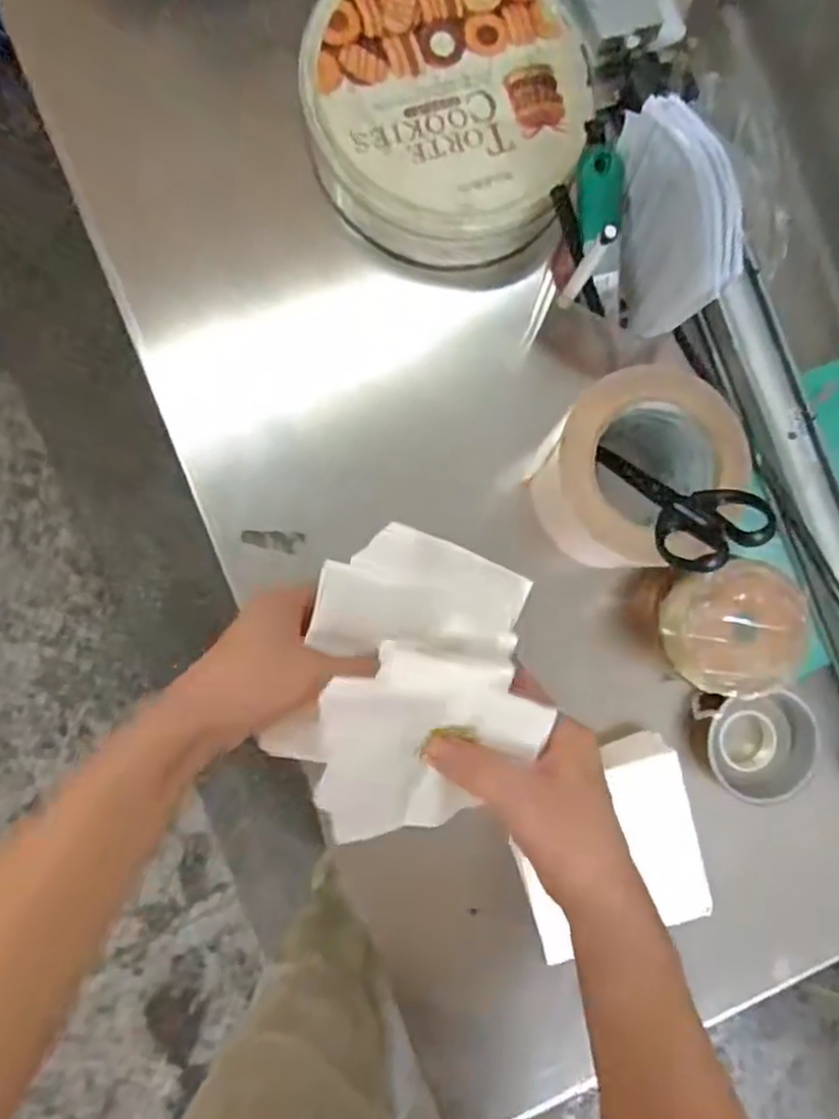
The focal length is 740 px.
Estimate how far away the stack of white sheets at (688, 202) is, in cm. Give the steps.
Endpoints: (660, 95), (667, 334)
Real size ≈ 14.5 cm
Size in the image = √((667 − 660)² + (334 − 95)²) = 239 px
Distance from the camera = focal length × real size ÷ size in the image = 740 × 14.5 ÷ 239 = 44.9 cm
